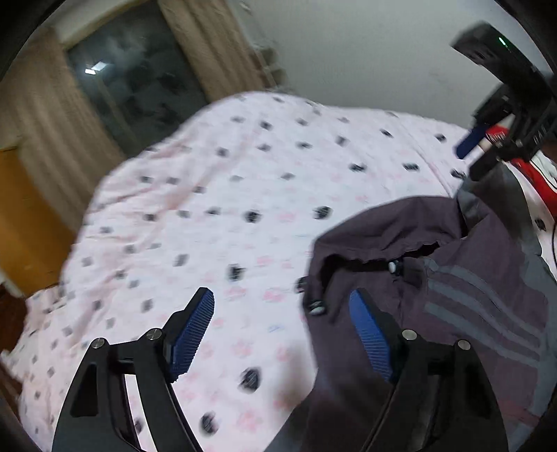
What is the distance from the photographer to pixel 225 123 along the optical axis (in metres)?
0.639

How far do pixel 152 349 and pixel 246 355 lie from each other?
206 mm

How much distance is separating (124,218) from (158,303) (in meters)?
0.354

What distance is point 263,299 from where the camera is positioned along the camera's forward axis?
28.4 centimetres

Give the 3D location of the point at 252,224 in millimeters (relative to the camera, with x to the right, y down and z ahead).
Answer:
(-47, -19, 391)

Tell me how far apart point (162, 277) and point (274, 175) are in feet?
1.112

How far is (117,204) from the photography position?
0.547 metres

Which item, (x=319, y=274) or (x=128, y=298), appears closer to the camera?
(x=319, y=274)

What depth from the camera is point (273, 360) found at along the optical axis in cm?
22.0

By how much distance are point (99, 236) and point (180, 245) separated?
35.0 centimetres

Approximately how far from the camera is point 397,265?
8.17 inches

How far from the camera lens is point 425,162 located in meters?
0.332

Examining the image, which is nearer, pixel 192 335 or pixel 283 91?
pixel 192 335

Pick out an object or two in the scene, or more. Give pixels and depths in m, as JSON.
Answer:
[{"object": "pink cat-print quilt", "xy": [244, 195], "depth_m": 0.468}]

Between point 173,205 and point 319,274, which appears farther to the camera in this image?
point 173,205

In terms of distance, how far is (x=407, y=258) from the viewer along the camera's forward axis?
0.662 ft

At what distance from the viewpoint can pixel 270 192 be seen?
0.442 metres

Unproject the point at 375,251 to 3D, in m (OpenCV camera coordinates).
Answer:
(0.110, 0.018, 0.224)
